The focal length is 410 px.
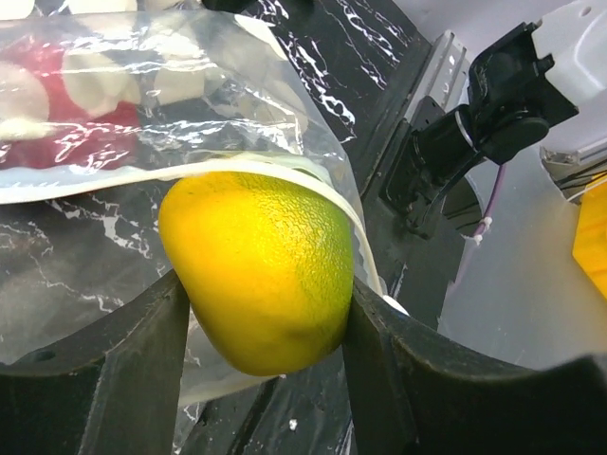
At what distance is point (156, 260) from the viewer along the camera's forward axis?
0.24m

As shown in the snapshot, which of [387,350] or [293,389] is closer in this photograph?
[387,350]

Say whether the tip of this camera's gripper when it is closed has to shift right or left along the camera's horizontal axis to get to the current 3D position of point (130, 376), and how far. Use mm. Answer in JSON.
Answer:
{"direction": "left", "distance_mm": 21}

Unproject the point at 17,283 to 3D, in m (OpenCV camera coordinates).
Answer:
(-0.144, 0.028, 0.194)

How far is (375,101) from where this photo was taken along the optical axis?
45.7 cm

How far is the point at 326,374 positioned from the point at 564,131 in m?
0.61

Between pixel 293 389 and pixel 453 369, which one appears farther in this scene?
pixel 293 389

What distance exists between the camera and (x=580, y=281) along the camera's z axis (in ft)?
1.96

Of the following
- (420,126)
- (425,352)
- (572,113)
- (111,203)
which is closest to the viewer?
(425,352)

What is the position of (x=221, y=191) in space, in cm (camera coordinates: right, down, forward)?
(-2.3, -1.0, 11.5)

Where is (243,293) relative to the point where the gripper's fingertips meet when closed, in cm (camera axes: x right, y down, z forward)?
(-0.2, -0.2, -4.0)

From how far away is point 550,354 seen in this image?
47.8 centimetres

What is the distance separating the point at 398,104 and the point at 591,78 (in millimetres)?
196

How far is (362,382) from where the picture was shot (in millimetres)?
110

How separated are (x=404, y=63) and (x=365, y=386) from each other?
50.6cm

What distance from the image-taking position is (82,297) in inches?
8.31

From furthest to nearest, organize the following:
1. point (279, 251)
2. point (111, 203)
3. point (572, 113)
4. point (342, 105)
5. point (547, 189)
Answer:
point (547, 189)
point (342, 105)
point (572, 113)
point (111, 203)
point (279, 251)

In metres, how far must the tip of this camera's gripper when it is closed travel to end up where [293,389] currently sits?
0.15

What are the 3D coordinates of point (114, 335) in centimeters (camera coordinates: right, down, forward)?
(-4.0, 2.3, 8.4)

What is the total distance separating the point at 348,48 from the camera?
465 millimetres

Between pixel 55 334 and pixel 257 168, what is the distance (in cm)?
15.4

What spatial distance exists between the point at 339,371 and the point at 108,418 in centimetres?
24.7

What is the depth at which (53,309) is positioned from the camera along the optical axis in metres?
0.20

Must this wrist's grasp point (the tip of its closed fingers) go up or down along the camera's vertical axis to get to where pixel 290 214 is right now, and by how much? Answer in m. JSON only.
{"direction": "up", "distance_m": 0.023}

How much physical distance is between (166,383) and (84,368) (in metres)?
0.05

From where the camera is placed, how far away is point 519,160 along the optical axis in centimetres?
62.6

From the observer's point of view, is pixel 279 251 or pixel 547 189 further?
pixel 547 189
